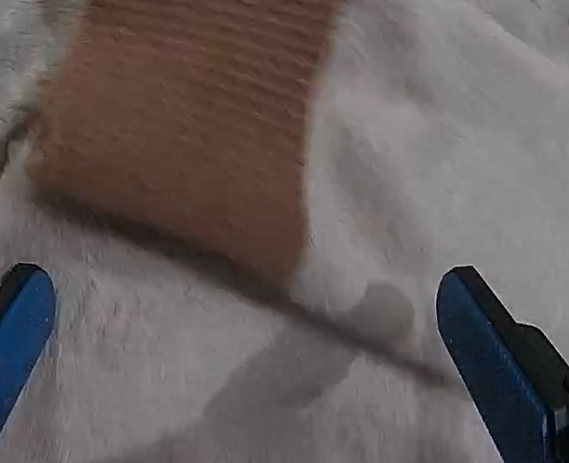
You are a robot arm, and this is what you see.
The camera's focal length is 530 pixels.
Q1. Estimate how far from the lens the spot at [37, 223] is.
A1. Looks like 12.0 centimeters.

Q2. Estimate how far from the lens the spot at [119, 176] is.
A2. Looks like 12.0 centimeters.

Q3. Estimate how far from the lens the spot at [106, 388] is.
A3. Looks like 12.5 centimeters.

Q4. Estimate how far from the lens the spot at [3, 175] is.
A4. Looks like 11.7 centimeters.

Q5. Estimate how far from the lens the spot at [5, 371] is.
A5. Looks like 9.0 centimeters.

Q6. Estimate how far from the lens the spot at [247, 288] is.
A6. Looks like 13.9 centimeters.

